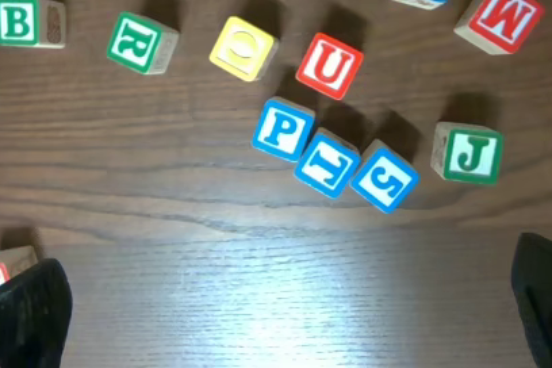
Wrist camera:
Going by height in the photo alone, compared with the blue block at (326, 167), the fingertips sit lower.
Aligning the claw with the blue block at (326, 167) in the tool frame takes 3 centimeters right and 6 centimeters down.
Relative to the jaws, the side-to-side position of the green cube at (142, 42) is 8 centimeters left.
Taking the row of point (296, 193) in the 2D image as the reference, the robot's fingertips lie below it.
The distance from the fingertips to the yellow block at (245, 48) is 18 centimeters.
